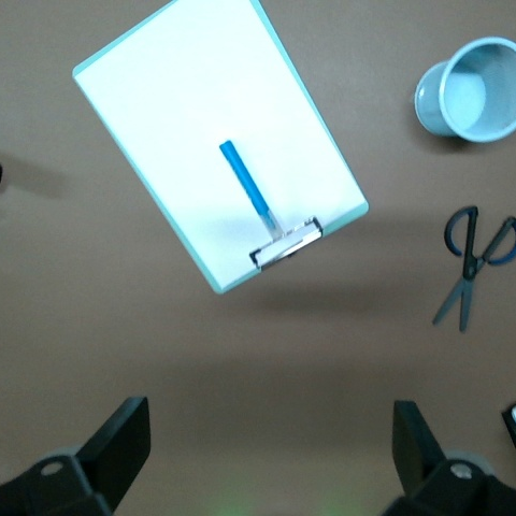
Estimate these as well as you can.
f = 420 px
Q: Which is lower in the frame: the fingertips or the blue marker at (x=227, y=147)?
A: The fingertips
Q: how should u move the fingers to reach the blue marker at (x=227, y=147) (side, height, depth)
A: Left: 0.072 m; up: 0.151 m; forward: 0.334 m
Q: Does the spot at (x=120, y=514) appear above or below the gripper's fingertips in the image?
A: Below
